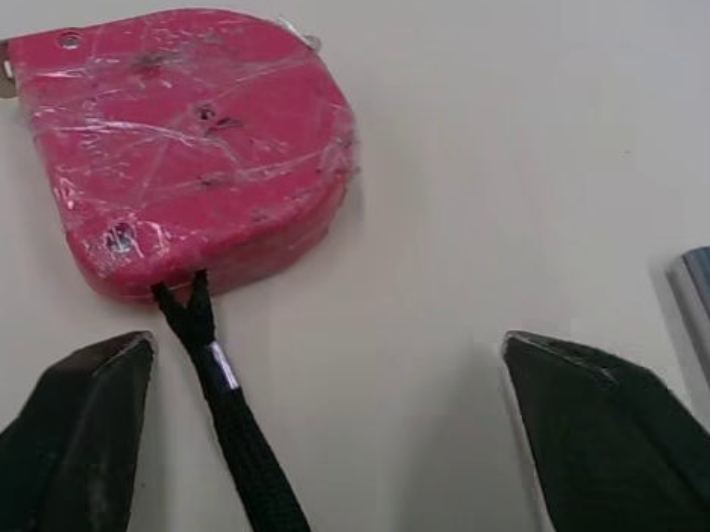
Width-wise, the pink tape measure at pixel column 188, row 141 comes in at 6 centimeters.
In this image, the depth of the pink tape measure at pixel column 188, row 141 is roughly 10 centimeters.
